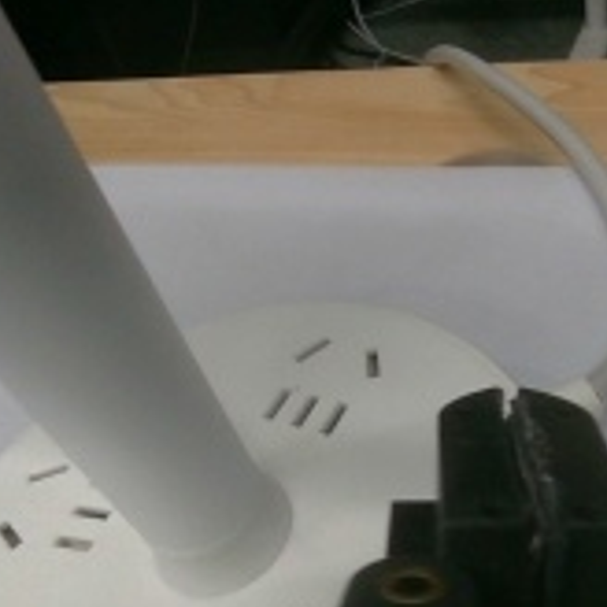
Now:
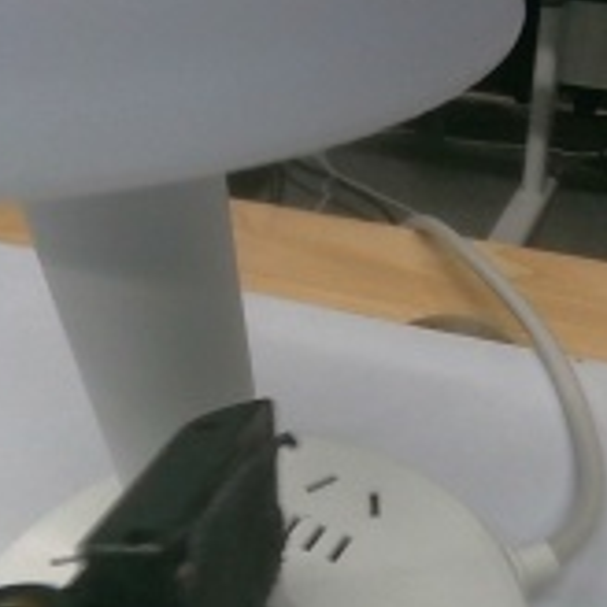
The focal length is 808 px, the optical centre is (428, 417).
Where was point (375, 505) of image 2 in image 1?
[374, 364]
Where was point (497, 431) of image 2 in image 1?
[533, 265]
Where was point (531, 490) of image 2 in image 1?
[576, 325]
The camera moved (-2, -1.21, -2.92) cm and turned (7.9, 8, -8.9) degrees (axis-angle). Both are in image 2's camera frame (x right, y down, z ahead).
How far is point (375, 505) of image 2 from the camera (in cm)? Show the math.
Match in image 1: (374, 364)
Lens distortion: small
Without the rotation = (374, 364) rotated by (-7.9, -8, 8.9) degrees = (260, 459)
Parallax in x = 260 - 375 = -115 px
Pixels from centre = 260 - 428 = -168 px
Depth = (focal length × move right - pixels from centre × move ahead) / parallax = (808 × (-2) - (-168) × (-2.92)) / (-115) = (-1616 - 490.56) / (-115) = -2106.56 / (-115) = 18.3 cm
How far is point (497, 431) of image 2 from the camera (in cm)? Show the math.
Match in image 1: (533, 265)
Lens distortion: small
Without the rotation = (533, 265) rotated by (-7.9, -8, 8.9) degrees = (432, 388)
Parallax in x = 432 - 497 = -65 px
Pixels from centre = 432 - 428 = 4 px
Depth = (focal length × move right - pixels from centre × move ahead) / parallax = (808 × (-2) - 4 × (-2.92)) / (-65) = (-1616 - (-11.68)) / (-65) = -1604.32 / (-65) = 24.7 cm
